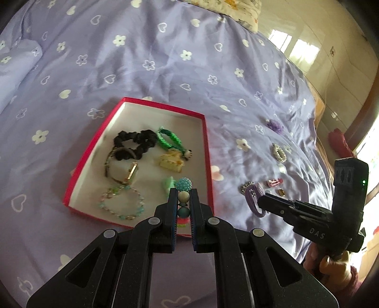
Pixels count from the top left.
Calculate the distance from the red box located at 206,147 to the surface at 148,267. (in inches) 10 inches
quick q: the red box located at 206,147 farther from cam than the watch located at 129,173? yep
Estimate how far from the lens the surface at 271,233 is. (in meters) 0.21 meters
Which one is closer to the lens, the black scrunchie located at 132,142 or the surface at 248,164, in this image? the black scrunchie located at 132,142
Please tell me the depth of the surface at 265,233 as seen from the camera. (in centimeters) 6 centimeters
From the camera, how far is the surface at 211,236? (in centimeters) 7 centimeters
